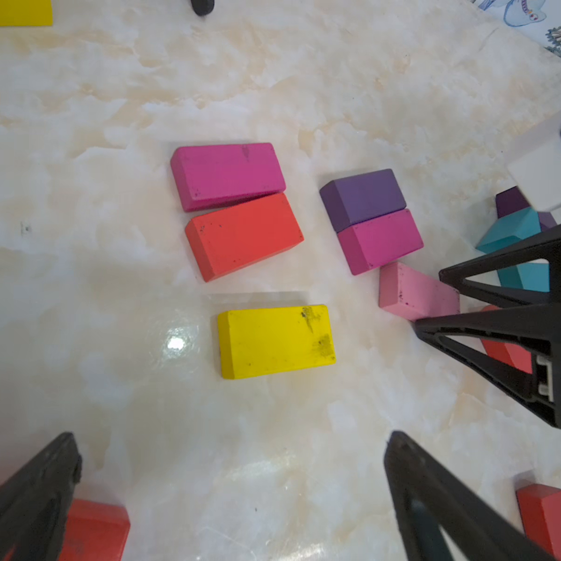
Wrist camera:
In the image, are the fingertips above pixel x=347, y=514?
Yes.

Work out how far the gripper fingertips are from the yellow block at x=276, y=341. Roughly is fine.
7 centimeters.

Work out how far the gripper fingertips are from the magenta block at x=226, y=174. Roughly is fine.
12 centimeters.

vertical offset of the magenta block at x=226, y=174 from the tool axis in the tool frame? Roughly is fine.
6 centimeters up.

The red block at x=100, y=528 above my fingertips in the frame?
No.

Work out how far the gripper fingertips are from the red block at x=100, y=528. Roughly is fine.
6 centimeters.

